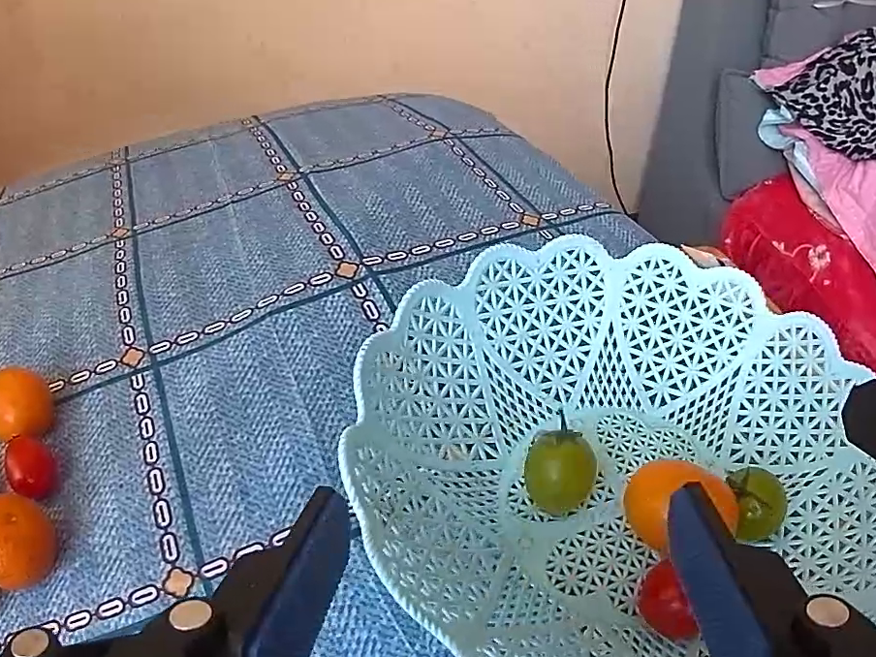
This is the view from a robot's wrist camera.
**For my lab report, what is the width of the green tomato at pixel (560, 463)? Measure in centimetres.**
About 3.0 centimetres.

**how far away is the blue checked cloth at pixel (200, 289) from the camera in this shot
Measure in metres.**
0.303 metres, roughly.

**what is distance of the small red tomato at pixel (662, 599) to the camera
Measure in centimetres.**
18.2 centimetres, roughly.

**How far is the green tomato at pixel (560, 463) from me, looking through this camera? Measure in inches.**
It's about 8.7 inches away.

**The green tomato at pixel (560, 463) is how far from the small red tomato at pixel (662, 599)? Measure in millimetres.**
They're about 64 millimetres apart.

